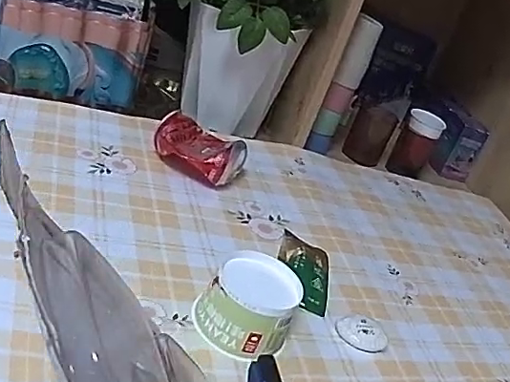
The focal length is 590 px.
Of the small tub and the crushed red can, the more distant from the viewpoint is the crushed red can.
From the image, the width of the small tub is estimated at 0.073 meters.
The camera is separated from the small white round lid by 0.516 meters.
